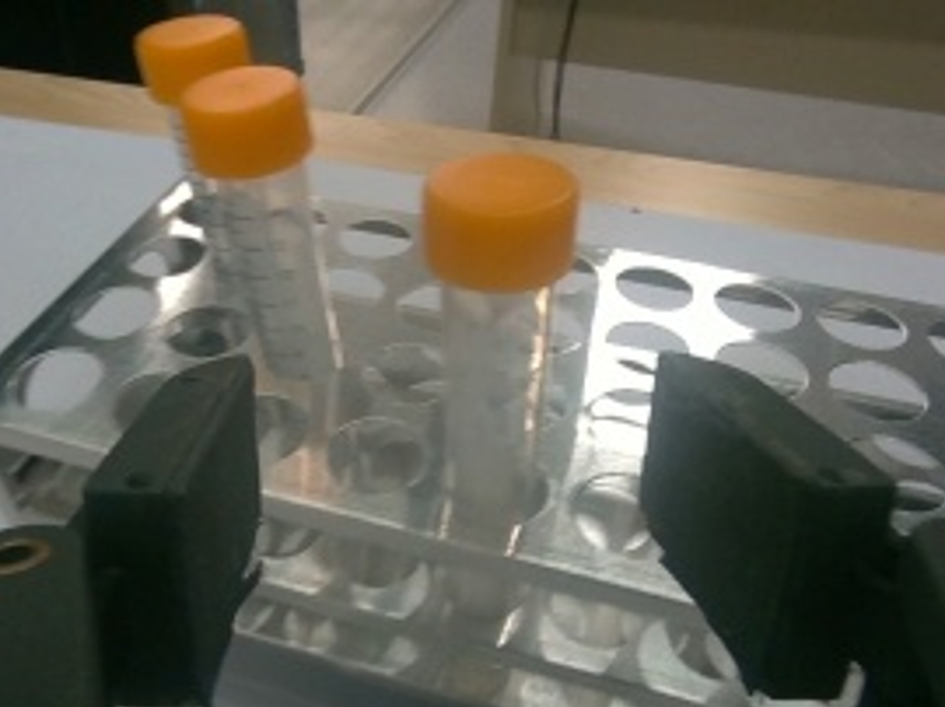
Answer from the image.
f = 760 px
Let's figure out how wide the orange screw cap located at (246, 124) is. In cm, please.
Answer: 2.0 centimeters.
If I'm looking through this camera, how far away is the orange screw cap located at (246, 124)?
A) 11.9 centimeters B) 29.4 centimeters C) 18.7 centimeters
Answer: A
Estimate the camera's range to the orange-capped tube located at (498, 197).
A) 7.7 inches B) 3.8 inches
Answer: B
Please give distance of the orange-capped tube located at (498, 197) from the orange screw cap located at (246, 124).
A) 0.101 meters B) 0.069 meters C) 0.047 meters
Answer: C
